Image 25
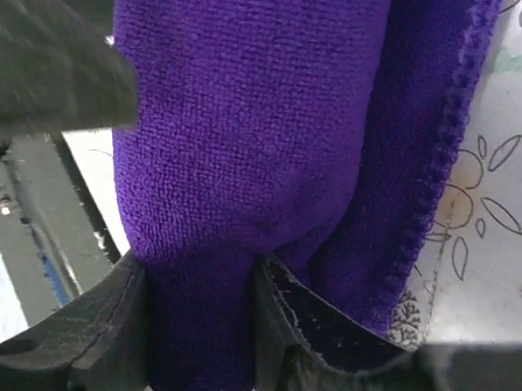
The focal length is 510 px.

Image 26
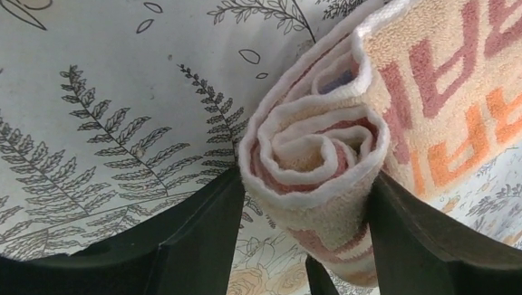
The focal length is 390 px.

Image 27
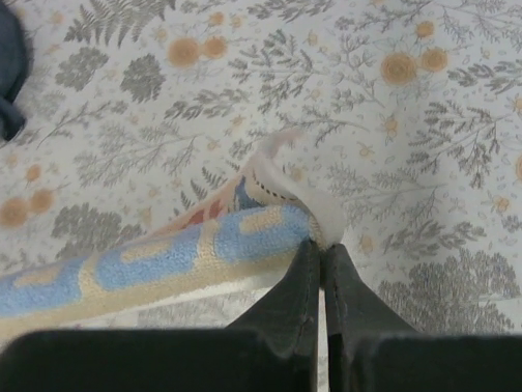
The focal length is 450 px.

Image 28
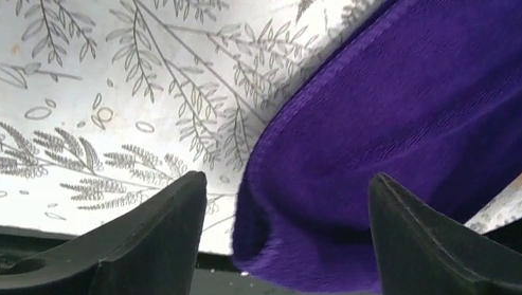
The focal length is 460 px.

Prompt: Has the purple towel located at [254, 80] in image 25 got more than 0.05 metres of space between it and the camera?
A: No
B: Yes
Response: B

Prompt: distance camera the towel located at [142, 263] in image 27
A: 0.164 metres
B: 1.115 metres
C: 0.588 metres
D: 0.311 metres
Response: A

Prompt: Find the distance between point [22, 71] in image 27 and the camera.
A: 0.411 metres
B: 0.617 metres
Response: B

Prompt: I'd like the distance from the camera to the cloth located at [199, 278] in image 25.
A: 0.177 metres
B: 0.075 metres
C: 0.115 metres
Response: C

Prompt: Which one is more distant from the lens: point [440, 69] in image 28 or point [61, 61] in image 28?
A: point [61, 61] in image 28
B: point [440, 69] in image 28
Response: B

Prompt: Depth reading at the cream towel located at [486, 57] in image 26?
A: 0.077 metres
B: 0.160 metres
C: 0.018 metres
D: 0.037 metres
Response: B

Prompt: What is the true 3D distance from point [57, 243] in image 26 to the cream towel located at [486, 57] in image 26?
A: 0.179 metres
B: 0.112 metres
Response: A

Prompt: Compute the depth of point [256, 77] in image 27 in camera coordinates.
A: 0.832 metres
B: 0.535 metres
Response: B

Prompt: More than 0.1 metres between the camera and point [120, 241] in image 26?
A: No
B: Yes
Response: A

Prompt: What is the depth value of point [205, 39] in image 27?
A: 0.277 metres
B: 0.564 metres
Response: B

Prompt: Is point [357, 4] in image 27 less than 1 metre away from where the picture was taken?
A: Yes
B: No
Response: A

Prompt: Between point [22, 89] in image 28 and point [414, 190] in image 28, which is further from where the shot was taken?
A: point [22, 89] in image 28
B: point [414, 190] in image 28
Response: B

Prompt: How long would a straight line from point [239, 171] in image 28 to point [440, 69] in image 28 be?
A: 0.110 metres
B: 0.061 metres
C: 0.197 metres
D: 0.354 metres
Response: A

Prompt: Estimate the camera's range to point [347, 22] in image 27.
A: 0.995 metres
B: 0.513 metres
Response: B

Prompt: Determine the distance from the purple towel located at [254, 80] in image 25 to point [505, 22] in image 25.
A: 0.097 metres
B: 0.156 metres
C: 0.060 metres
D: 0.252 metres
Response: C

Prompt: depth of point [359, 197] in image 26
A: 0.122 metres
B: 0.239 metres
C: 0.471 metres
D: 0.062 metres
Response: A

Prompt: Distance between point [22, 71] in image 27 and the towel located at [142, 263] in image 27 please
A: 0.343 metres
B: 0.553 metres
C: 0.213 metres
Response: B

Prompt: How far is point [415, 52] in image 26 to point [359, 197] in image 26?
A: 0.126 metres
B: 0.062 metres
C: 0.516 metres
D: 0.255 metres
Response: B

